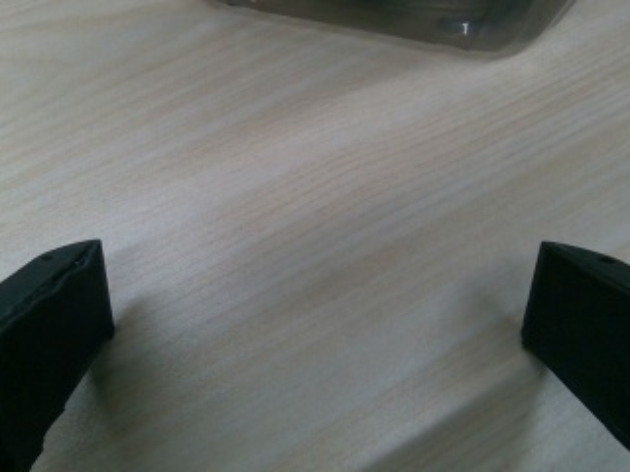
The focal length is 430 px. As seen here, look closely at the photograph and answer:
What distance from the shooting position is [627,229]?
0.120 meters

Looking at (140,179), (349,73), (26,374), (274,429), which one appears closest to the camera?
(26,374)

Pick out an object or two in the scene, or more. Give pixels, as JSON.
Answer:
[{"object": "clear bin", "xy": [412, 22]}]

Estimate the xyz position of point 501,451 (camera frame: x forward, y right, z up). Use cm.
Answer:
(9.6, 4.0, -4.7)

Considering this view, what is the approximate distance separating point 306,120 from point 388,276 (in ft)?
0.173

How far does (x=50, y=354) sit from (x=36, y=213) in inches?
2.43

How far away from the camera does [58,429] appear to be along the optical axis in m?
0.089

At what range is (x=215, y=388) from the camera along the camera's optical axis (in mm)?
96

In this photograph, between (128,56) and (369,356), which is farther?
(128,56)

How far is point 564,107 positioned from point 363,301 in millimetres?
90

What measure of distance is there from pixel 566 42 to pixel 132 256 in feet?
0.504

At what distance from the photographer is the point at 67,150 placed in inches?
4.66

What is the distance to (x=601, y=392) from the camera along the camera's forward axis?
76 millimetres

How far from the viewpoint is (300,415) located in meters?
0.095

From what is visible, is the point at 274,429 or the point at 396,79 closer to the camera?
the point at 274,429

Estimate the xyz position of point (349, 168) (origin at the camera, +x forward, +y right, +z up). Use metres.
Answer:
(0.123, 0.009, 0.019)

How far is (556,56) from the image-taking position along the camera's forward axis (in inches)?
5.74

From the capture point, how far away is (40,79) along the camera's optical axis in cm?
12.8
